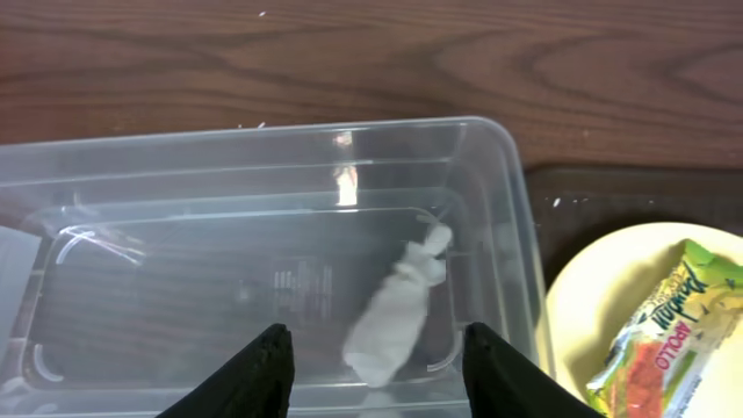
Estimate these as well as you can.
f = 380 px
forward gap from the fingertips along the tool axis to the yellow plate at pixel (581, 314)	111 mm
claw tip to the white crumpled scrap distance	150 mm
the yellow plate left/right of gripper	Right
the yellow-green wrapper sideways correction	Right by 181 mm
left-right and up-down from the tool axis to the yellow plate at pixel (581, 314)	Right by 130 mm; down by 90 mm
